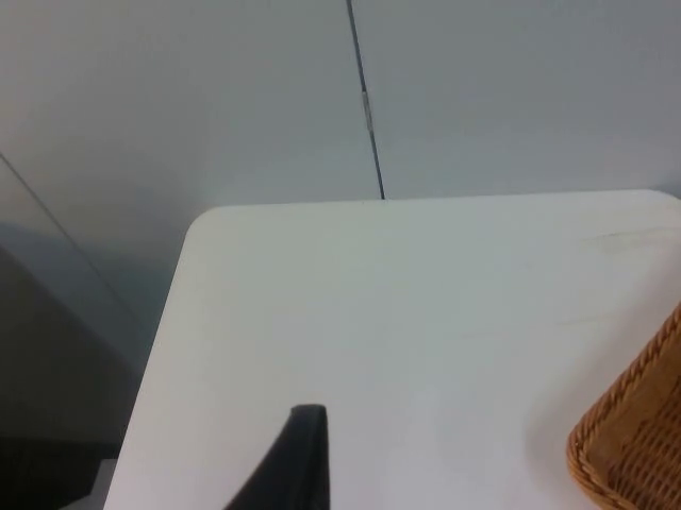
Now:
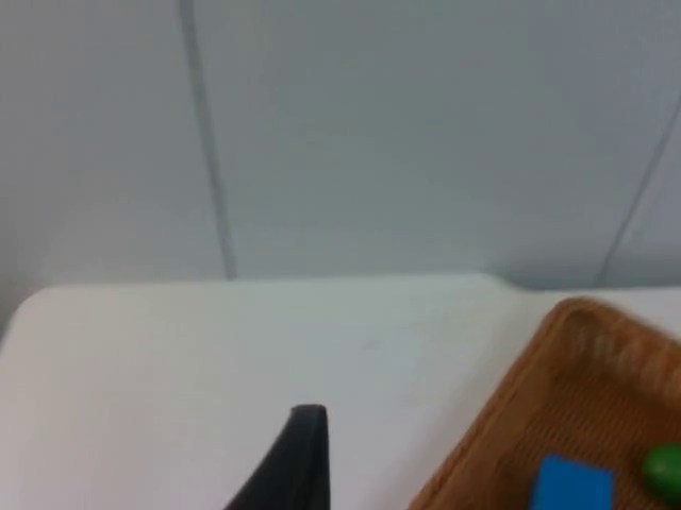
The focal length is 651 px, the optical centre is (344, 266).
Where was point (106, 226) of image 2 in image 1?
[269, 149]
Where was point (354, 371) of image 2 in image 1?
[513, 292]
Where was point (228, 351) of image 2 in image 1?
[384, 269]
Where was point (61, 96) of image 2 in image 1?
[228, 19]
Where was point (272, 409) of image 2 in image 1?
[430, 326]
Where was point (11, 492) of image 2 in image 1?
[196, 391]
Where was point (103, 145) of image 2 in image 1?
[267, 66]
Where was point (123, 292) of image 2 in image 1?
[285, 213]
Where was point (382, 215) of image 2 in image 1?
[546, 128]
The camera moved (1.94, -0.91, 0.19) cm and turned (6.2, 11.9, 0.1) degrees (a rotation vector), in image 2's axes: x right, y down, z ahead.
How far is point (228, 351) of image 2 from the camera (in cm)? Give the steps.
In image 1: (384, 269)
Lens distortion: small
Corrected for the turn = (384, 269) rotated by (-6.2, -11.9, -0.1) degrees = (248, 340)
Shift in x = 248 - 228 = 20 px
Pixels from centre = 248 - 344 = -96 px
Depth = (focal length * move right - pixels from centre * move ahead) / shift = (651 * 1.94 - (-96) * 0.19) / 20 = (1262.94 - (-18.24)) / 20 = 1281.18 / 20 = 64.1 cm
